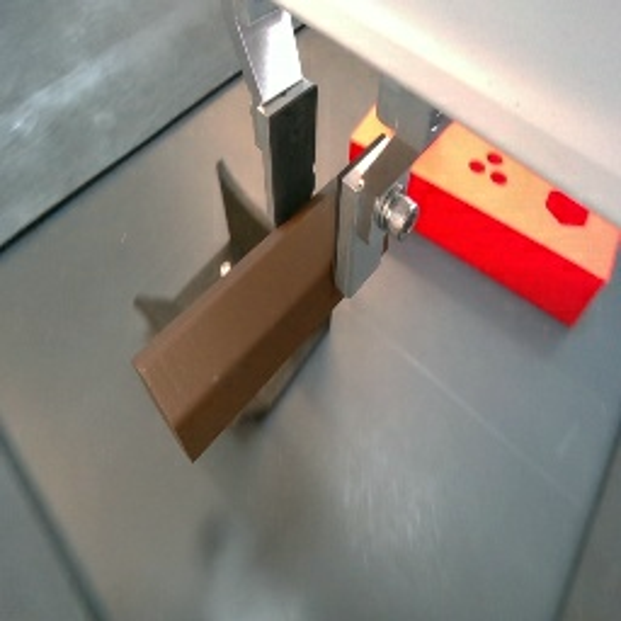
[INFO] point (549, 530) distance from viewpoint (cm): 25
[INFO] depth to point (452, 462) (cm): 27
[INFO] measured distance point (479, 525) to point (452, 462) (cm): 3
[INFO] far object point (445, 248) vs point (479, 525): point (445, 248)
[INFO] point (156, 479) depth value (cm): 27
[INFO] point (411, 508) → point (156, 479) length (cm): 18
[INFO] Euclidean point (445, 248)–point (549, 530) (cm): 19
[INFO] point (411, 508) distance from lens (cm): 26
